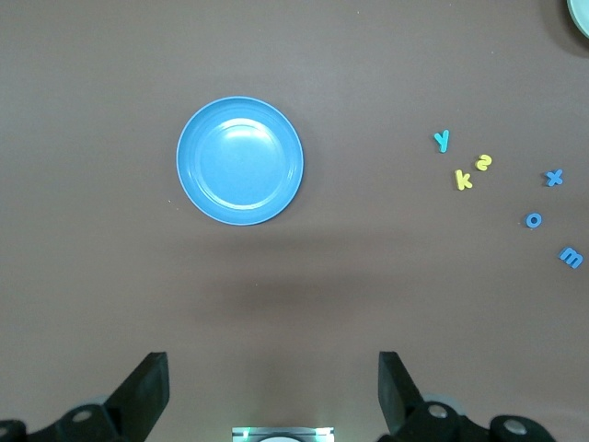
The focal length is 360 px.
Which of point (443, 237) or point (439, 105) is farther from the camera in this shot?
point (443, 237)

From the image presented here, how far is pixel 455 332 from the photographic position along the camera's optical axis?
2.081 feet

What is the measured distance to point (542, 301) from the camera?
62.2 cm

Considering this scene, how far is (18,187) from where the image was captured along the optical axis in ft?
1.92

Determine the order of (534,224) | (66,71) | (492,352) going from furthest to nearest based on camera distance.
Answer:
(492,352) > (534,224) > (66,71)

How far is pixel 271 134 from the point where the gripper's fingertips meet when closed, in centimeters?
44.7

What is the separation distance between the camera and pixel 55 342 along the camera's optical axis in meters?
0.64

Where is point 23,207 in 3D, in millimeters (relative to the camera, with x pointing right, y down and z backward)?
(-460, -29, -593)

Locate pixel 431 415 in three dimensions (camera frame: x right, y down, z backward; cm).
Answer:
(3.9, 5.5, -10.2)

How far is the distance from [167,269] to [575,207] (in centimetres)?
69.7

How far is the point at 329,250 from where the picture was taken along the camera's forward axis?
60.5 centimetres

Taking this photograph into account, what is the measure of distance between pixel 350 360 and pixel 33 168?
632mm

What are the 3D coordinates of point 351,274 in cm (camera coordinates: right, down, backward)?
(9.2, 8.5, -61.3)

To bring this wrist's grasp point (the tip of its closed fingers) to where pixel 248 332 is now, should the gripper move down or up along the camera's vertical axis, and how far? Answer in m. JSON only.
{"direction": "down", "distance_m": 0.130}

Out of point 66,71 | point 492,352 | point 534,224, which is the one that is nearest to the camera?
point 66,71

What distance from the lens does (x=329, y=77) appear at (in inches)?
21.67

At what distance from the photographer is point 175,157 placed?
0.58 meters

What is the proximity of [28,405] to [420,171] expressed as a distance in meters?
0.83

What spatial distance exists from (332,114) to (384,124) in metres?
0.08

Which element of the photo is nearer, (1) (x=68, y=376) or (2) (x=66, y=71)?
(2) (x=66, y=71)

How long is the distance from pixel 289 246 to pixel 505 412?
0.52 metres

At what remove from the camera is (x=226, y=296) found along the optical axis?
0.62 metres

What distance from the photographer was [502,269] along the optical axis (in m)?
0.61

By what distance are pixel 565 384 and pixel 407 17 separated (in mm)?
703

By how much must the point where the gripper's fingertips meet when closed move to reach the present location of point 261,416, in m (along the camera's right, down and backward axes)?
(-0.057, 0.300, -0.506)

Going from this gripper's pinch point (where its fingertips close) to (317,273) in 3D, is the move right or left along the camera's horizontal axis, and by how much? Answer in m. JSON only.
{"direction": "right", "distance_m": 0.046}

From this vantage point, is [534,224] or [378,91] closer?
[378,91]
